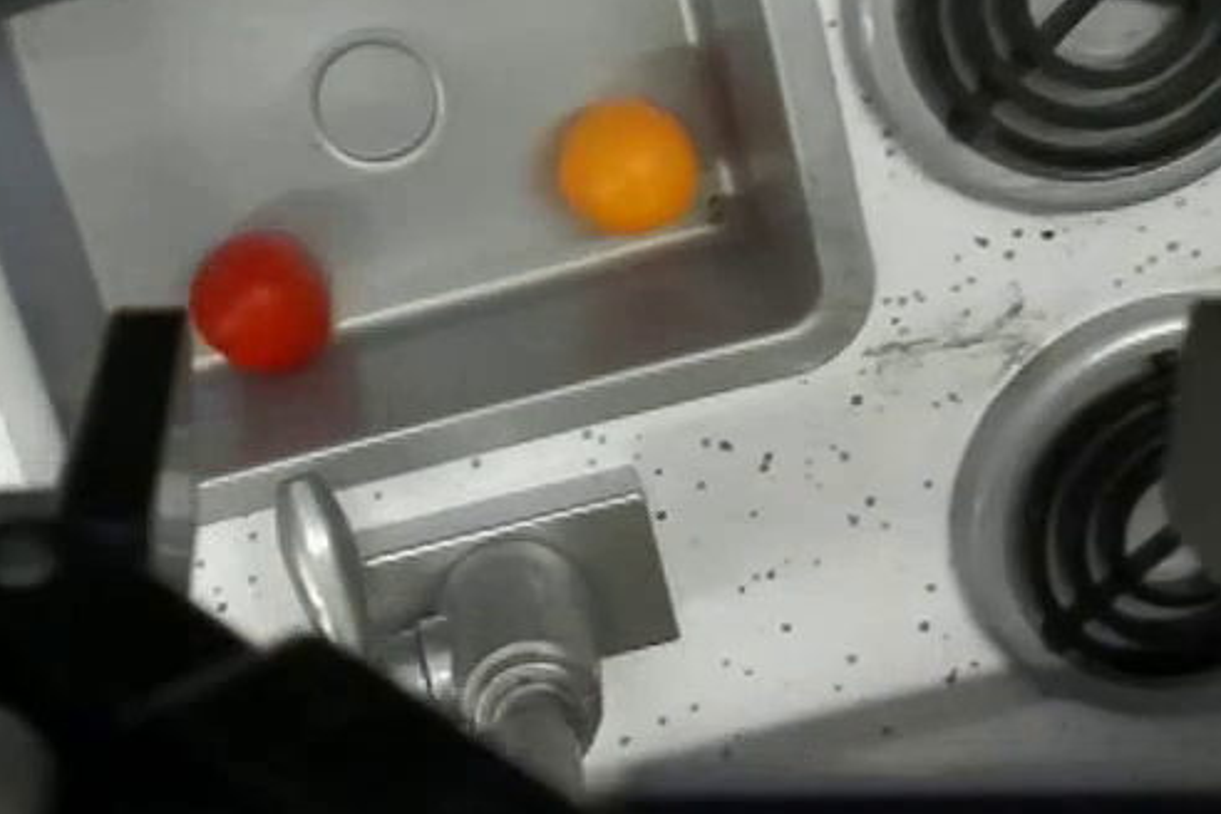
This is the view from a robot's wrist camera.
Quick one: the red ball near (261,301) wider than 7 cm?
no
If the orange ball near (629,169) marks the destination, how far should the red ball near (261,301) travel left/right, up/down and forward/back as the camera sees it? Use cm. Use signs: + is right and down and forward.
[+11.1, -4.1, -1.6]
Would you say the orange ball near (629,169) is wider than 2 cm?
yes
